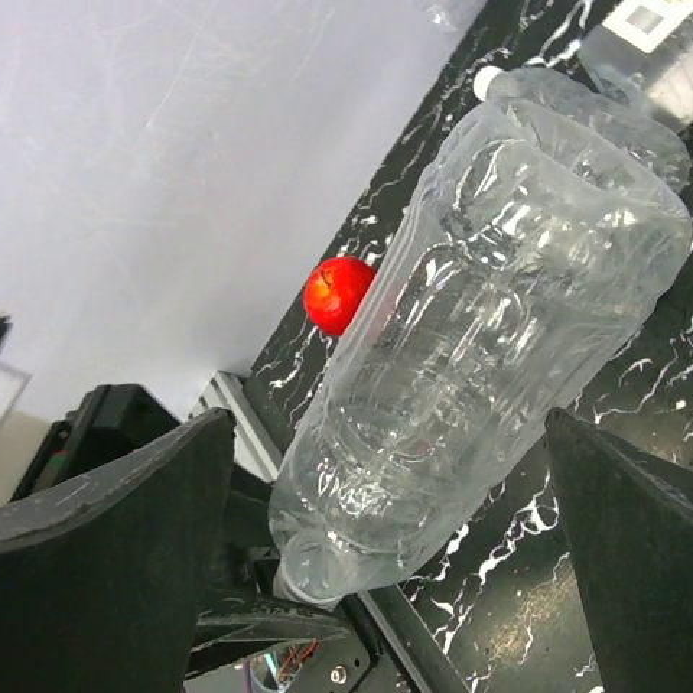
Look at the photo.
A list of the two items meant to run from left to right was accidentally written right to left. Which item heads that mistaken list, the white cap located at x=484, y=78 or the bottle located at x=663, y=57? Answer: the bottle
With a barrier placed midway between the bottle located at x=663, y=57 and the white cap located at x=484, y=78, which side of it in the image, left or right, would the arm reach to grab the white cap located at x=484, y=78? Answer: left
